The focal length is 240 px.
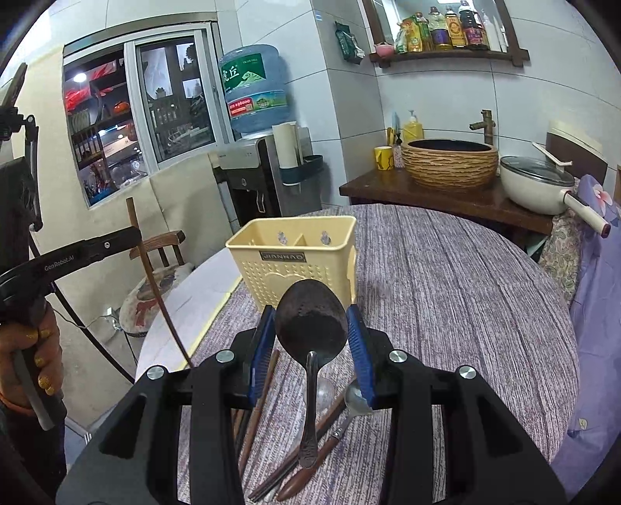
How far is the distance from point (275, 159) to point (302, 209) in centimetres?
26.3

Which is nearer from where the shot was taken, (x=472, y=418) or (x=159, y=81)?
(x=472, y=418)

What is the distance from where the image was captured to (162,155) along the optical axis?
861mm

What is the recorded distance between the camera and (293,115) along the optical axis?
932 millimetres

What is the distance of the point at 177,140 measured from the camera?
0.90 meters

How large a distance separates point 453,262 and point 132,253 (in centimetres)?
102.2

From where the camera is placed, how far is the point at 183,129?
0.91 m

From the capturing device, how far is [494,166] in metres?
0.58

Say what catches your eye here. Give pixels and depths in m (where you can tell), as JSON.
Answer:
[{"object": "holder", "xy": [294, 264], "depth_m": 0.246}, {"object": "shiny spoon", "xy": [355, 400]}, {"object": "dark metal spoon", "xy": [310, 322], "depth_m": 0.105}]

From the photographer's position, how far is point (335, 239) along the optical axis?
0.29 metres

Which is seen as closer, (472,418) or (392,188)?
(472,418)

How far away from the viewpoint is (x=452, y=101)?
2.526 feet

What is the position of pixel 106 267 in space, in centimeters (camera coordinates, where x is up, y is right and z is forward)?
(-6.6, -82.2, 69.3)

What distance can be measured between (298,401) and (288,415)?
0.069ft

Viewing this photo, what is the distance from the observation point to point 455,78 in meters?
0.69

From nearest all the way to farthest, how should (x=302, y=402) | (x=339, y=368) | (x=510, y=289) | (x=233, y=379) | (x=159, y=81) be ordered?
(x=233, y=379), (x=302, y=402), (x=339, y=368), (x=510, y=289), (x=159, y=81)

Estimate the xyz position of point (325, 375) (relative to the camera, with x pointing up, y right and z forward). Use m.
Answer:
(-0.151, 0.017, 0.263)

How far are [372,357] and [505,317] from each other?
32.5 cm
